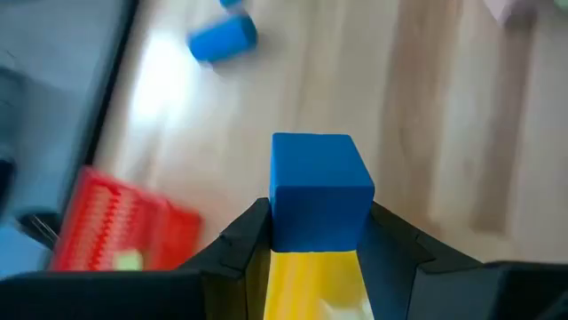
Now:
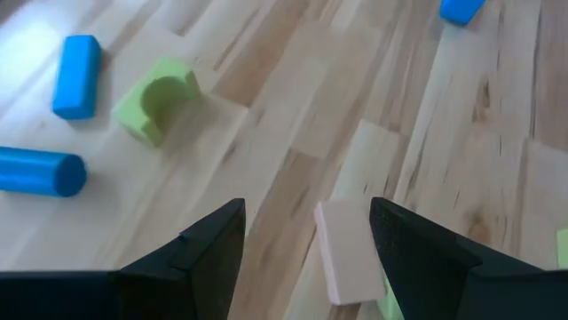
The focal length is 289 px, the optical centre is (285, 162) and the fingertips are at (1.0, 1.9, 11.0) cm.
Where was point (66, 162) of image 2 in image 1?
[244, 20]
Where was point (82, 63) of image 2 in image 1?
out of view
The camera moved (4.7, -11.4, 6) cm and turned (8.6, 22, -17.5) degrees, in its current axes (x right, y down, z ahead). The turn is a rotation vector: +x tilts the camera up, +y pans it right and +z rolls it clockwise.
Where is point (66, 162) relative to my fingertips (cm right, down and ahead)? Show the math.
Same point in image 1: (244, 20)
Lens distortion: small
Corrected for the turn = (244, 20) rotated by (-8.6, -22, 17.5) degrees = (170, 36)
Disparity in y = 36 - 162 = -126 px
Pixels from centre = 36 - 162 = -126 px
Depth = (focal length × move down - pixels from centre × move ahead) / disparity = (289 × (-11.4) - (-126) × 6) / (-126) = (-3294.6 - (-756)) / (-126) = -2538.6 / (-126) = 20.1 cm
Right of the camera ≈ -15.5 cm
Down from the camera ≈ 0.0 cm
From the fingertips = (right, down, depth) - fingertips = (-15.5, 0.0, 20.1) - (1.0, 1.9, 11.0) = (-16.5, -1.9, 9.1) cm
Is that point where the fingertips would close? no
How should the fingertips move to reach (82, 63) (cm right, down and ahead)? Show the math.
Same point in image 1: out of view, so can't triangulate
Depth by eye ≈ 23.6 cm
Right of the camera ≈ -16.8 cm
Down from the camera ≈ -8.2 cm
From the fingertips = (right, down, depth) - fingertips = (-16.8, -8.2, 23.6) - (1.0, 1.9, 11.0) = (-17.8, -10.1, 12.6) cm
Is that point where the fingertips would close? no
